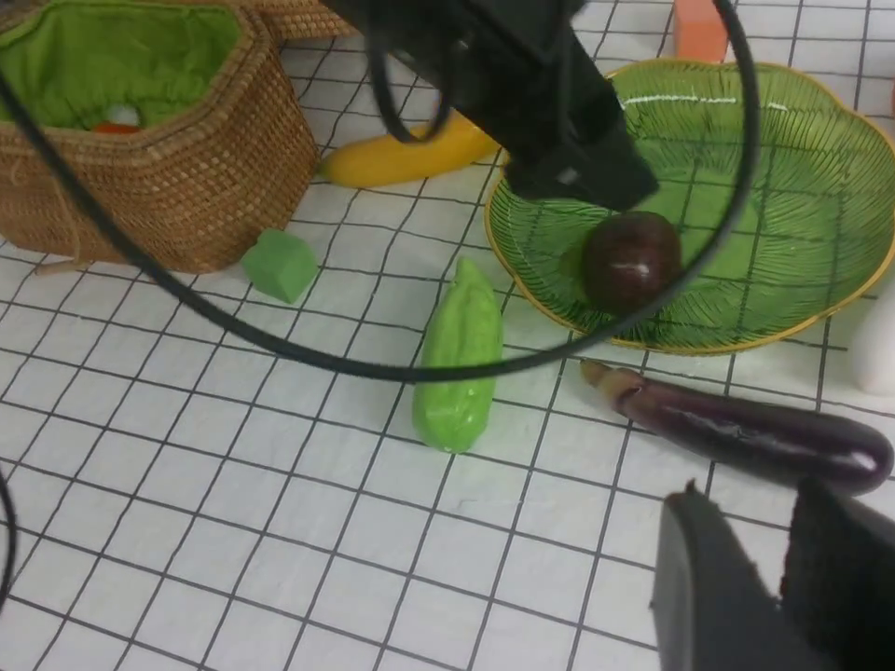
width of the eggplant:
36 mm
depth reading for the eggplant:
441 mm
